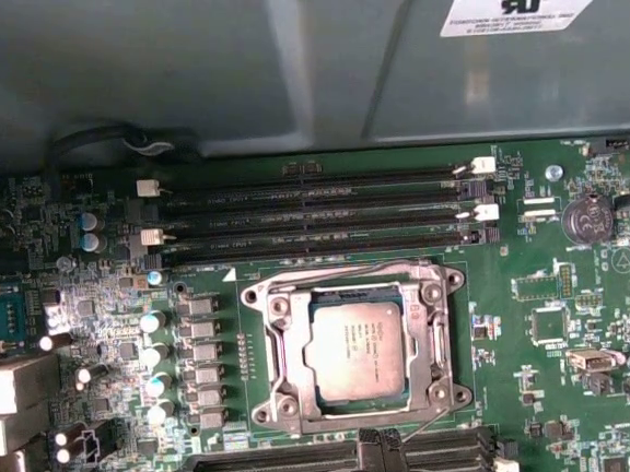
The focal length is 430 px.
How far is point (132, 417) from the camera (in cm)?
19.8
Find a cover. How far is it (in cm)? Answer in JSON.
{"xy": [436, 333], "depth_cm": 19.7}
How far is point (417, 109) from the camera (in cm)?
15.6
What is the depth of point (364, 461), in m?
0.12
